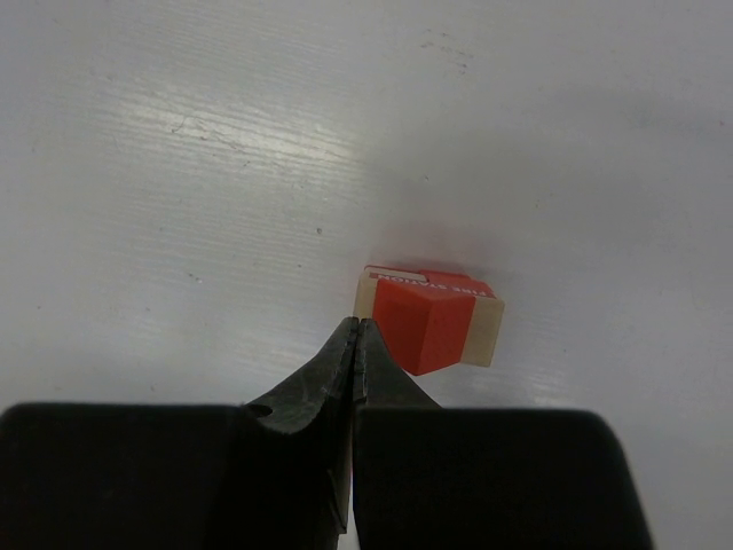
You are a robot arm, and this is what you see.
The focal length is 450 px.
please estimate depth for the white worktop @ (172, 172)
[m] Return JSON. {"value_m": 0.242}
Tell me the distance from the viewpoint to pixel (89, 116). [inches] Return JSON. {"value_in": 9.3}
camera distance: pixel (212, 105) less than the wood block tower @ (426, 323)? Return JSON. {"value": false}
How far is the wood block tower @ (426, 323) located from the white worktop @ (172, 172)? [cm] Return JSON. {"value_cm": 16.8}
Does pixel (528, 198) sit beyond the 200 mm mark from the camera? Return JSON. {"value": true}
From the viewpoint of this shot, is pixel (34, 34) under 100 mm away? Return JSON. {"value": false}
